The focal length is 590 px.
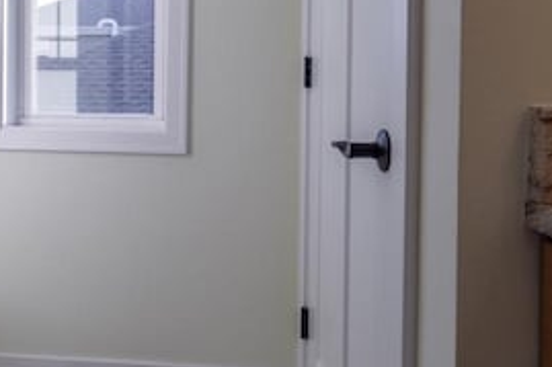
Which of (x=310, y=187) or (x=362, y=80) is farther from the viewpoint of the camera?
(x=310, y=187)

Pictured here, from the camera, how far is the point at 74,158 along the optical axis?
196 centimetres

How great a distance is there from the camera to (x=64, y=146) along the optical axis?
195 cm

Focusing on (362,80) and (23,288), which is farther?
(23,288)

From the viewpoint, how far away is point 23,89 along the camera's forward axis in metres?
2.02

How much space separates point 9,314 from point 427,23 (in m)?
1.79

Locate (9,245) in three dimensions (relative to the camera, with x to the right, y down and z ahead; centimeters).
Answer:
(-94, 22, 198)

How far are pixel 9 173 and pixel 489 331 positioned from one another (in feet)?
5.55

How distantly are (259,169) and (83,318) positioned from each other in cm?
80

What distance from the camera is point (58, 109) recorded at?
6.73ft

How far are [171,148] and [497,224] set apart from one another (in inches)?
54.4

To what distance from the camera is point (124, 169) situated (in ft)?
6.47

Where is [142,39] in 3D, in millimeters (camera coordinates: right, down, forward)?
(-485, -520, 2019)

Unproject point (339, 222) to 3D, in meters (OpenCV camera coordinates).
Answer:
(0.13, 0.08, 1.43)

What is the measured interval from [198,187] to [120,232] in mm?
313

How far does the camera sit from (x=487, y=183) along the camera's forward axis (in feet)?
2.39

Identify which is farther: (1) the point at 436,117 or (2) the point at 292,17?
(2) the point at 292,17

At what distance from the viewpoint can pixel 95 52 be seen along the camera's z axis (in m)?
2.03

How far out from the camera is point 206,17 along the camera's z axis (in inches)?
75.3

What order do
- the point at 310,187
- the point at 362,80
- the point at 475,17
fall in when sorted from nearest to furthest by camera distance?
1. the point at 475,17
2. the point at 362,80
3. the point at 310,187

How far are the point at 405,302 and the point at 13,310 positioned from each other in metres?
1.58

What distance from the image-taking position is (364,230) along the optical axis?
120 cm

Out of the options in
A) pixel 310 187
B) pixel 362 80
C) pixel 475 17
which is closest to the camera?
pixel 475 17
